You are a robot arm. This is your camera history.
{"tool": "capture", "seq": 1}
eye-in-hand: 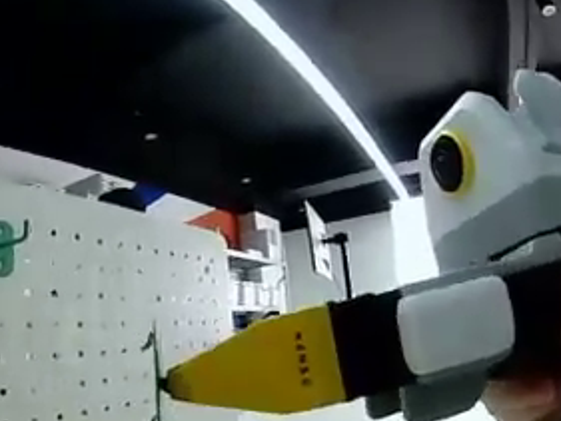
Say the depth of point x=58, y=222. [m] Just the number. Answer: 0.32
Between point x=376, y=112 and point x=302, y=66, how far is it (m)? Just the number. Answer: 1.62
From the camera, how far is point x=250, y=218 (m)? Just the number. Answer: 5.25
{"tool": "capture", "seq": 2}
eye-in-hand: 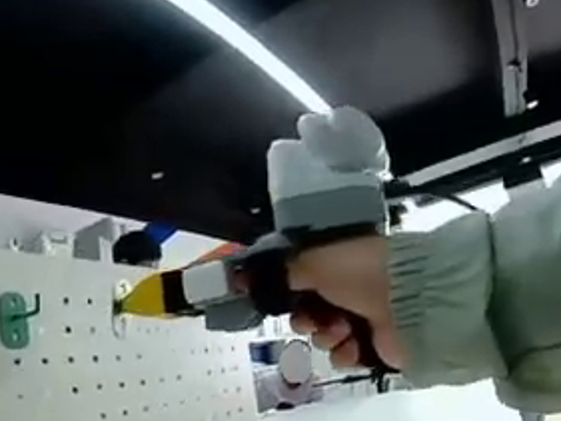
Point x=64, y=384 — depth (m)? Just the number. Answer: 0.28
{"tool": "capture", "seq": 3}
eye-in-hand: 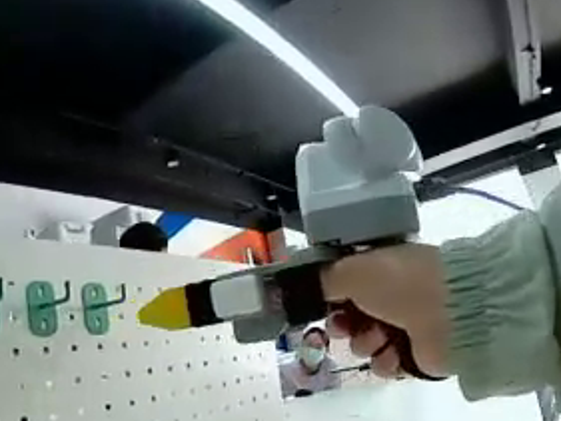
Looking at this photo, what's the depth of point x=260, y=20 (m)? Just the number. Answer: 2.08
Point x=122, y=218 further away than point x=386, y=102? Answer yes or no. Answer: No.
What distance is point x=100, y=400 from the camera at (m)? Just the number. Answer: 0.29
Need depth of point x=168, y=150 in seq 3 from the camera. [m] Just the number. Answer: 3.56
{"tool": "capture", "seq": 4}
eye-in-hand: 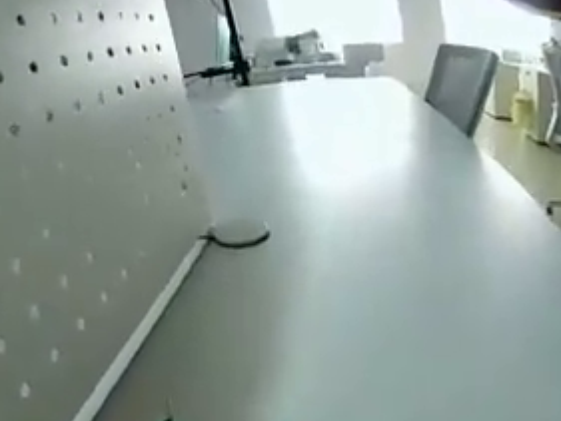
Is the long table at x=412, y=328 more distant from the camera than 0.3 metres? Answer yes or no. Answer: No.
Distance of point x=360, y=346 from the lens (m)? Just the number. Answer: 0.24
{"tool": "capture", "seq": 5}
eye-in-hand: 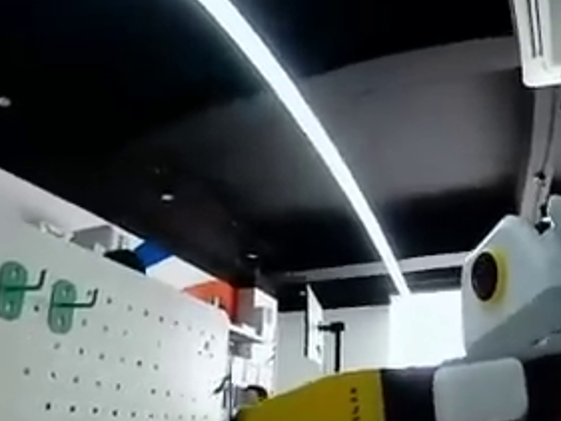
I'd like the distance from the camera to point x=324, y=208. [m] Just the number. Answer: 4.16
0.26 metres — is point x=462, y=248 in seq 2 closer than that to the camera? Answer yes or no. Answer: Yes.
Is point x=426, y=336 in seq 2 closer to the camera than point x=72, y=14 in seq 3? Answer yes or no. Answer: Yes.
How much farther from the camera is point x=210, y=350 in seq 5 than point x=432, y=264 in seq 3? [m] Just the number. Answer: 0.29
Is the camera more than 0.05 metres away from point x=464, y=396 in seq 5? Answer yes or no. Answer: Yes.
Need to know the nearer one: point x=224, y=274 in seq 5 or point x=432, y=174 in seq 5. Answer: point x=432, y=174 in seq 5
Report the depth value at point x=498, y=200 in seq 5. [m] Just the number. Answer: 4.03
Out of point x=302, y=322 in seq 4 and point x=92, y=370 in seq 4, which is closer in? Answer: point x=92, y=370 in seq 4
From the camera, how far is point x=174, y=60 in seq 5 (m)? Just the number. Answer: 2.44
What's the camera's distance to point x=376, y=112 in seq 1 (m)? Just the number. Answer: 4.12
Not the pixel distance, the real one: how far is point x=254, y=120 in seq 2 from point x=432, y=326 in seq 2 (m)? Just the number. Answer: 3.40
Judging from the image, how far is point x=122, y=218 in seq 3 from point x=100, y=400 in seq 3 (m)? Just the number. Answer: 2.99
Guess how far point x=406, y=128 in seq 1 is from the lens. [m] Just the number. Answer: 4.50
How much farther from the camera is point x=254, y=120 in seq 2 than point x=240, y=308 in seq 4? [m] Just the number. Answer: 3.21
